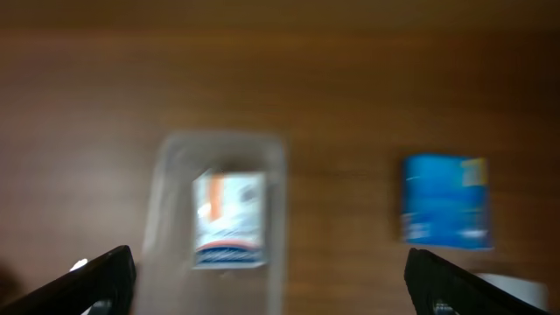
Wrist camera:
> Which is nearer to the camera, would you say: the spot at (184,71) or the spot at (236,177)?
the spot at (236,177)
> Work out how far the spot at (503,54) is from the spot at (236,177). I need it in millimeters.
453 millimetres
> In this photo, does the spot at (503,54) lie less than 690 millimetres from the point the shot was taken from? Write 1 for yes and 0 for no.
1
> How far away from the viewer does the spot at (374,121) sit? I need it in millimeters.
417 millimetres
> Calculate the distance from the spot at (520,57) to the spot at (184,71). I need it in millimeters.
526 millimetres
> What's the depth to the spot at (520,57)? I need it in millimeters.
437 millimetres
